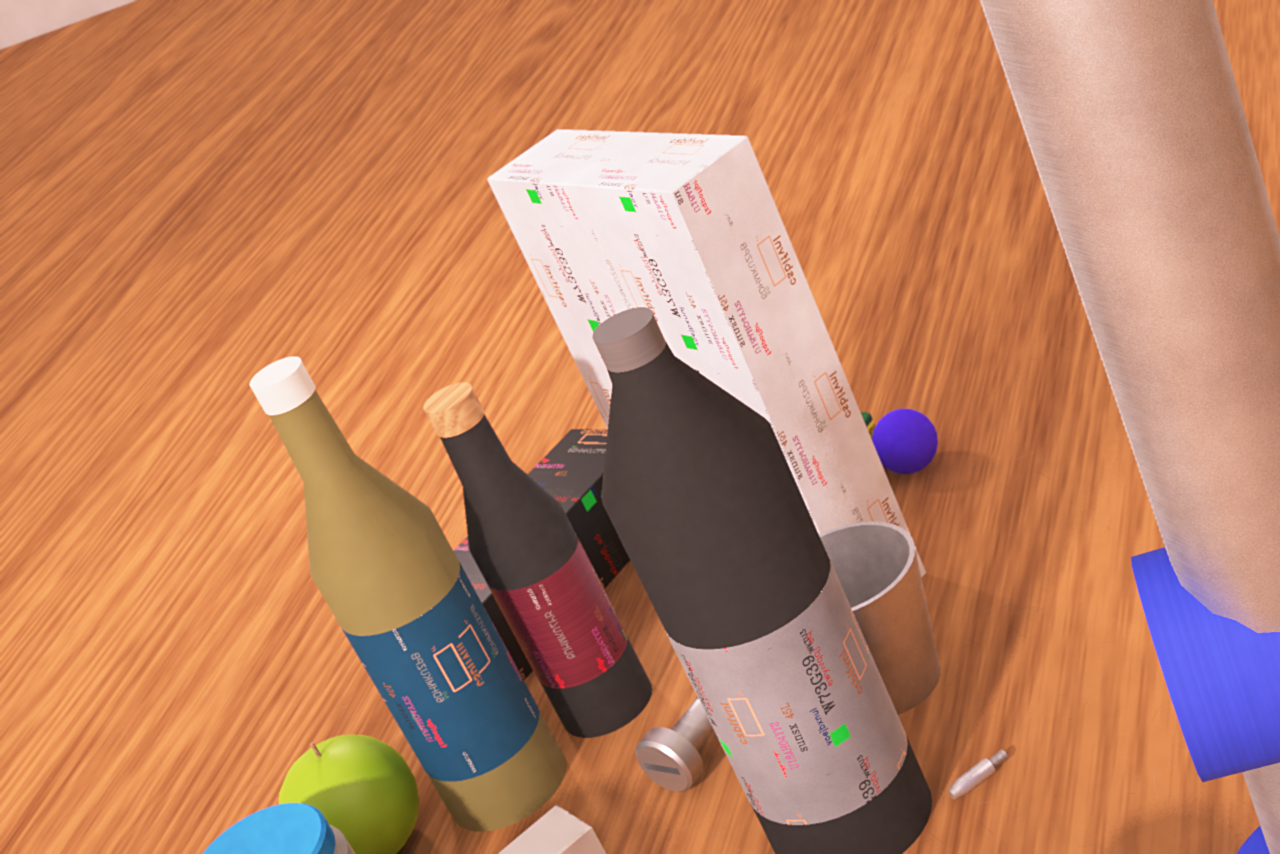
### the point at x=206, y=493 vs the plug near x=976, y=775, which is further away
The point at x=206, y=493

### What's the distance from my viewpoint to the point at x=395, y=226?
2.148 m

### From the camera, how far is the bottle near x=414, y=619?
1.083 m

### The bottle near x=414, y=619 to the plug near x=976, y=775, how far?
0.314 m

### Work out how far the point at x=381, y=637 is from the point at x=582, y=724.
0.160 m

